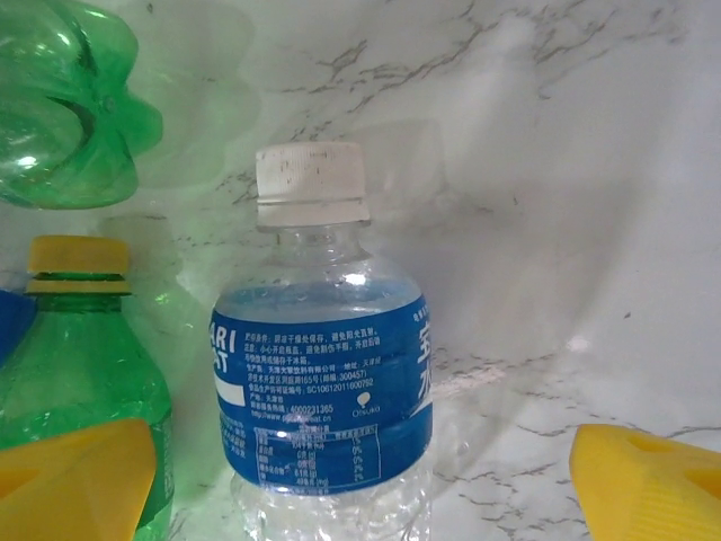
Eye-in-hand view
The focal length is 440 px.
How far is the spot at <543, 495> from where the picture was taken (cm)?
17.1 cm
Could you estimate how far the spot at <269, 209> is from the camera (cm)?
11.9 cm
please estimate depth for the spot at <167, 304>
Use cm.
17.3 cm
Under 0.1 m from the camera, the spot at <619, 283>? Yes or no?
No
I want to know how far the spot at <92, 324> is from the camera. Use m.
0.150 m
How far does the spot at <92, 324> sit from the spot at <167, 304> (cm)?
2.8 cm
